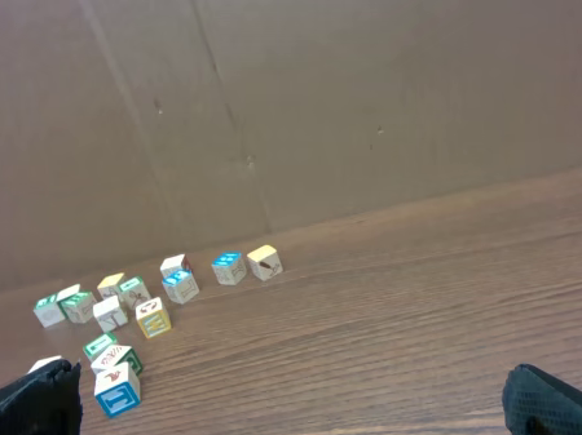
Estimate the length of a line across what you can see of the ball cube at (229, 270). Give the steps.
Actual size ≈ 4.2 cm
Opposite edges: (223, 253), (235, 283)
Size in the image = sqrt((235 - 223)^2 + (283 - 253)^2) = 32 px
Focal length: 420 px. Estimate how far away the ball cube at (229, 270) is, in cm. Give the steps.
Distance = focal length * actual size / size in the image = 420 * 4.2 / 32 = 55.1 cm
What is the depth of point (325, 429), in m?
0.305
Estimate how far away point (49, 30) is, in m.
0.562
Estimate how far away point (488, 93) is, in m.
0.541
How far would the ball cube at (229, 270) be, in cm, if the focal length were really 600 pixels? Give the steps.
Distance = focal length * actual size / size in the image = 600 * 4.2 / 32 = 78.8 cm
